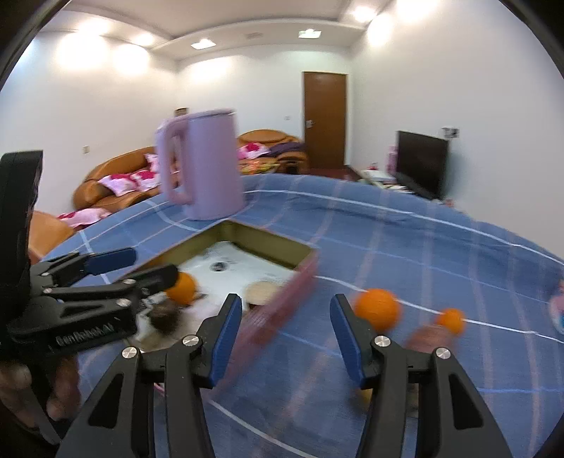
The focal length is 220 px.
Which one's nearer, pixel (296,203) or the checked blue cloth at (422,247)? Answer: The checked blue cloth at (422,247)
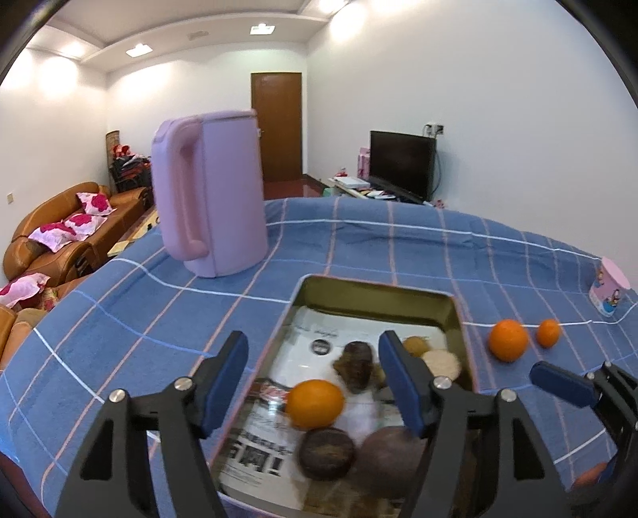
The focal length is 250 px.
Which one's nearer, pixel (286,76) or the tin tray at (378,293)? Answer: The tin tray at (378,293)
